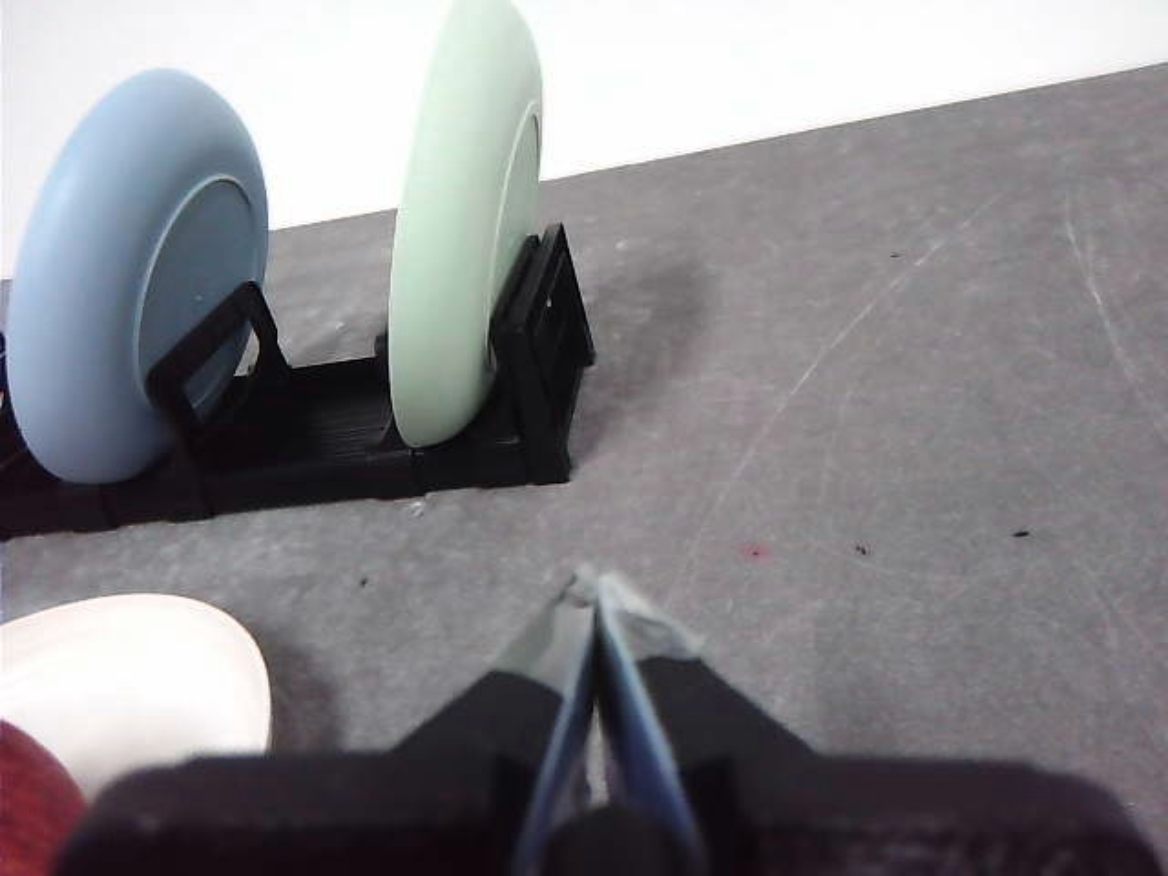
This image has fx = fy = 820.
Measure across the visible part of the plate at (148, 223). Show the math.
Real size ≈ 17.9 cm
Edges: (31, 451), (224, 101)
Size in the image = √((224 − 31)² + (451 − 101)²) = 400 px
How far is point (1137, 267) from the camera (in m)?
0.407
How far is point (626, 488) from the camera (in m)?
0.352
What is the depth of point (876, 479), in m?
0.322
